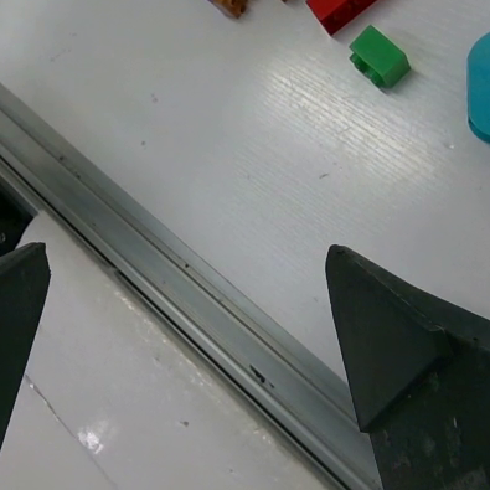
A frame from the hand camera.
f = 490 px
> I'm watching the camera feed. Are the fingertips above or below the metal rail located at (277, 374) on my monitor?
The fingertips appear above the metal rail located at (277, 374) in the picture.
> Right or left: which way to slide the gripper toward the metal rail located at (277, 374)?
To center on the metal rail located at (277, 374), the arm must translate right.
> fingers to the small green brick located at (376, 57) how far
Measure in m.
The small green brick located at (376, 57) sits 0.221 meters from the gripper's fingertips.
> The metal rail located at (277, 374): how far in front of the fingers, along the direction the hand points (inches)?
The along-axis distance from the fingertips to the metal rail located at (277, 374) works out to 2.0 inches.
